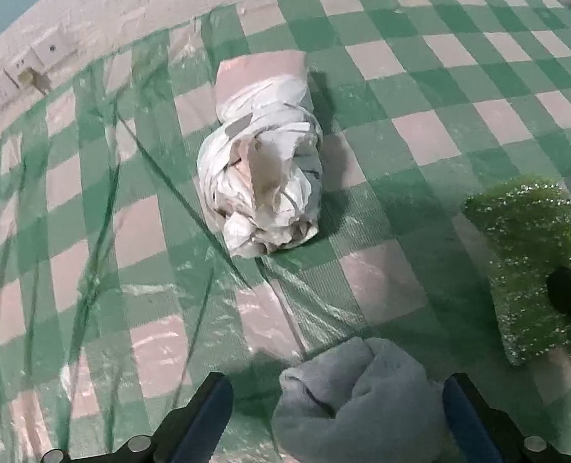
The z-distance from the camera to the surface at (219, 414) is 0.095 meters.
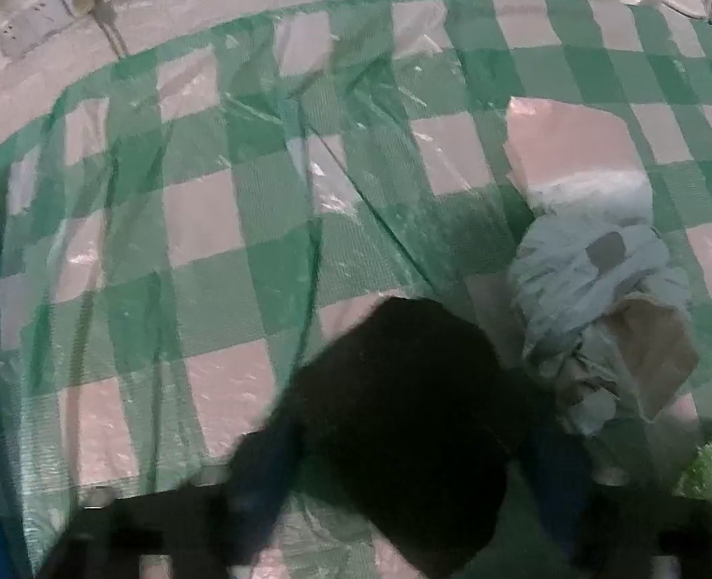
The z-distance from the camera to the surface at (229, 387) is 0.130 meters.
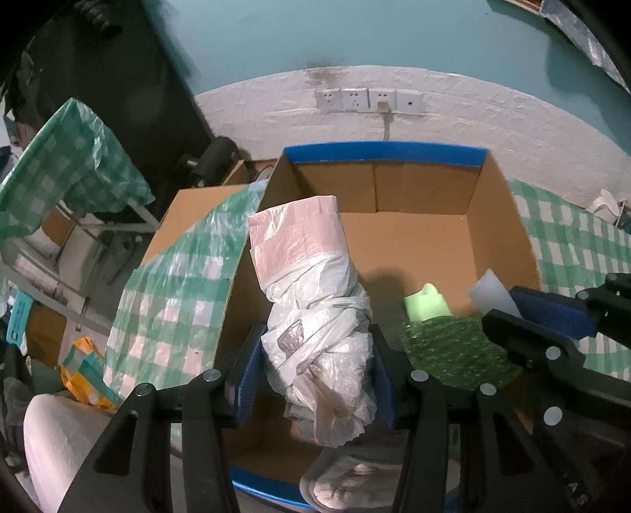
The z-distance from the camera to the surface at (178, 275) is 0.322 meters.
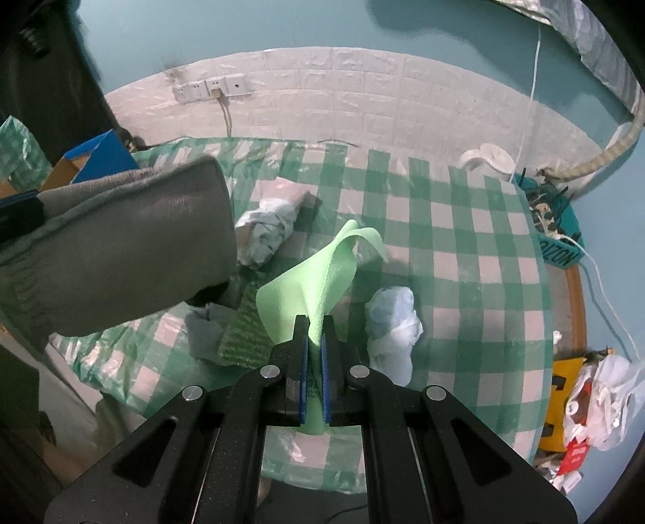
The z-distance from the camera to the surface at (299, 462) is 0.158 meters.
